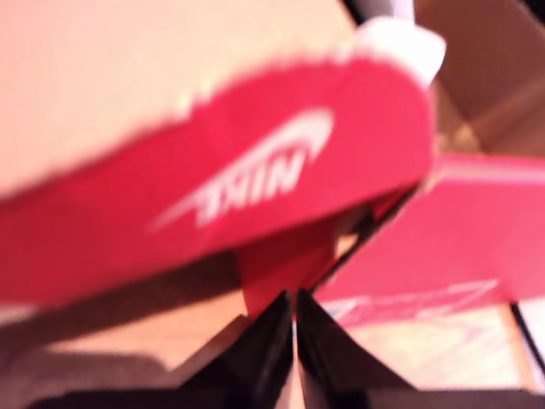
How far away from the viewer does the spot at 222,45 sit?
=> 111 millimeters
Give the depth of the spot at 423,139 relative to the camera.
=> 70 millimeters
Okay, the spot at 63,154 versus the spot at 518,28: which one's closer to the camera?
=> the spot at 63,154
